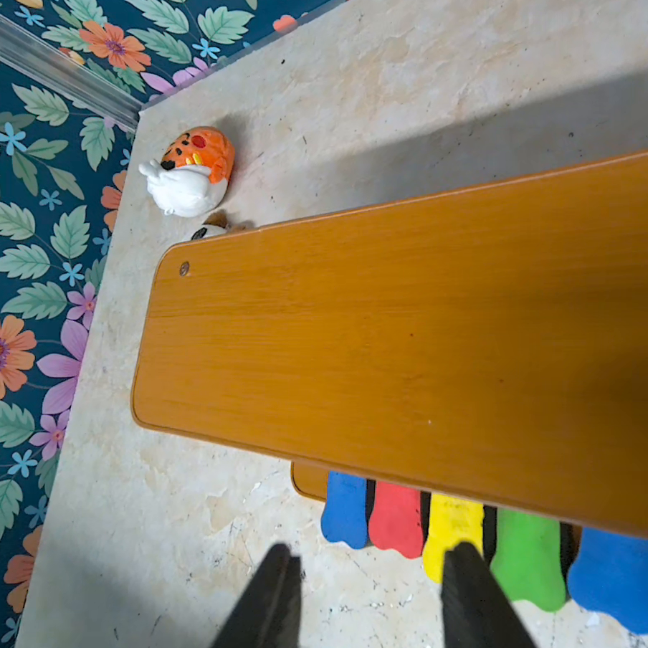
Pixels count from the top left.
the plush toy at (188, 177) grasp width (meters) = 0.096
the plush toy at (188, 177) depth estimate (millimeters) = 480
